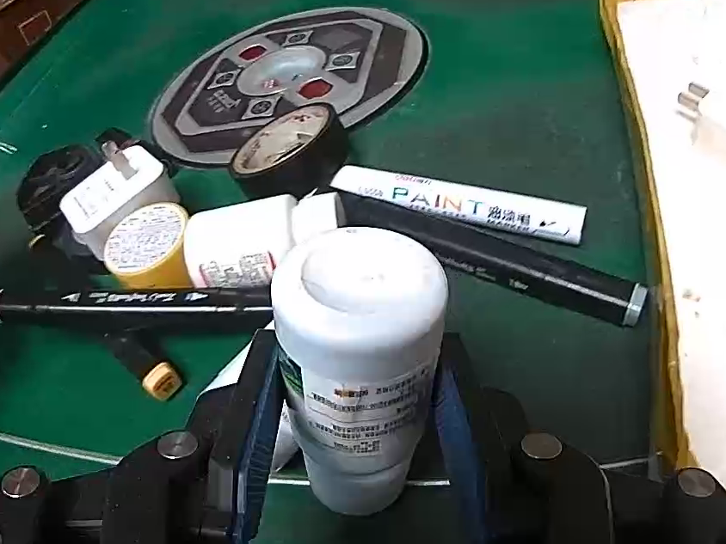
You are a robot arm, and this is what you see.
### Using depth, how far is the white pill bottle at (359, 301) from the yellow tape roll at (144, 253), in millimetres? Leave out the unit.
140

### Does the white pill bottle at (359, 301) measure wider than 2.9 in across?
No.

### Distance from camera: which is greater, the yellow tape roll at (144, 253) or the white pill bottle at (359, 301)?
yellow tape roll

